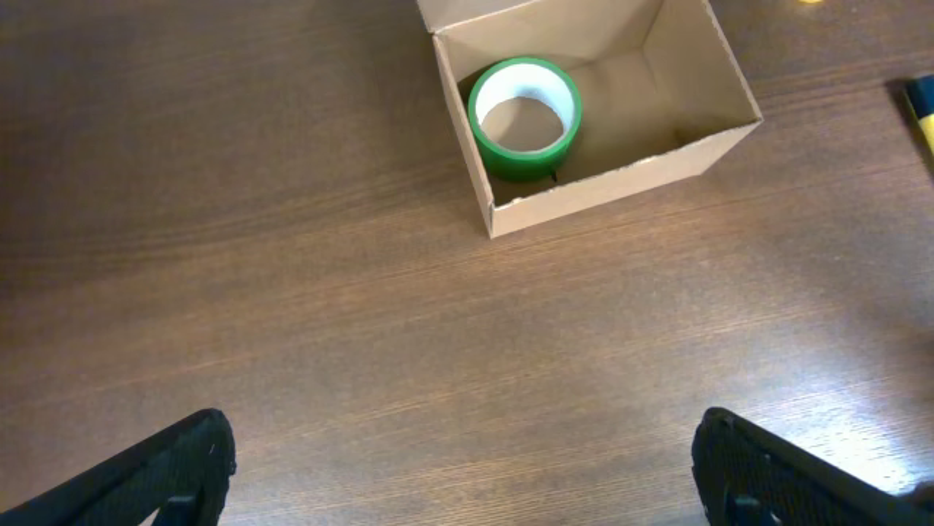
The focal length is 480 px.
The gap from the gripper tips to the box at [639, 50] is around 44 cm.
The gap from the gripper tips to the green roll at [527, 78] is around 36 cm.
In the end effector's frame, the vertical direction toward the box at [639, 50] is up.
